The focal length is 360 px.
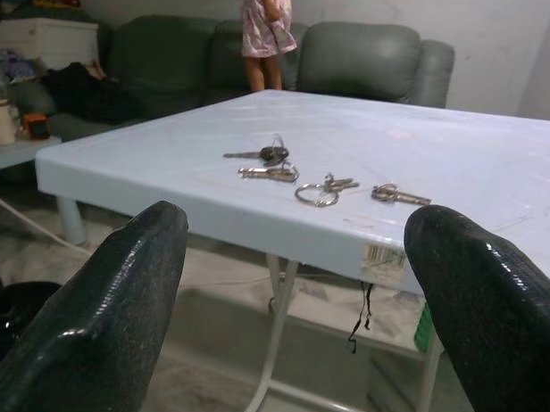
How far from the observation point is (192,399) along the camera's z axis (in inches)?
36.90

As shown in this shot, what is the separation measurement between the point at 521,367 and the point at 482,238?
25 millimetres

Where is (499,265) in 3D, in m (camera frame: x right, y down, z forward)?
(0.042, 0.011, 0.068)

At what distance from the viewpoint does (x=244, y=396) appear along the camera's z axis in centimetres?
95.8

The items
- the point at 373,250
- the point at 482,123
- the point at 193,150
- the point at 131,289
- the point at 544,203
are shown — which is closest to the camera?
the point at 131,289

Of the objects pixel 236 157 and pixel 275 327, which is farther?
pixel 275 327

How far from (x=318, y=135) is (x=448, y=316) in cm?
52.6

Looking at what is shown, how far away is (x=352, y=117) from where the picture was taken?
748mm

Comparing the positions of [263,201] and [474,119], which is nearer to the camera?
[263,201]

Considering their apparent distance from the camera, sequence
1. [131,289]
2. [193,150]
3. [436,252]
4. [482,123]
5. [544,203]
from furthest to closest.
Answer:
[482,123] → [193,150] → [544,203] → [436,252] → [131,289]

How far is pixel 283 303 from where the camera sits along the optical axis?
0.812 meters

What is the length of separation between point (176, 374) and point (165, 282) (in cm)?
105.9

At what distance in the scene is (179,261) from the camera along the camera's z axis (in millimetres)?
93

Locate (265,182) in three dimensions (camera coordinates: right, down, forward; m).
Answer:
(-0.010, -0.025, 0.380)

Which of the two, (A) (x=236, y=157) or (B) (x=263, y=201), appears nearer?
(B) (x=263, y=201)

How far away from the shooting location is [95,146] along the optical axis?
0.442 meters

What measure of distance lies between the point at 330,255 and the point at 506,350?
239 millimetres

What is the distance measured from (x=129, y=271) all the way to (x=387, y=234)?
24.8 cm

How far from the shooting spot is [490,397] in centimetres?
6.8

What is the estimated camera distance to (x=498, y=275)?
2.65 inches

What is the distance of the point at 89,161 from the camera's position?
15.46 inches

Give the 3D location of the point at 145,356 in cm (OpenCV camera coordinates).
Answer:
(-2.5, 2.9, 7.1)

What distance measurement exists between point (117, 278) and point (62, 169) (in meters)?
0.373
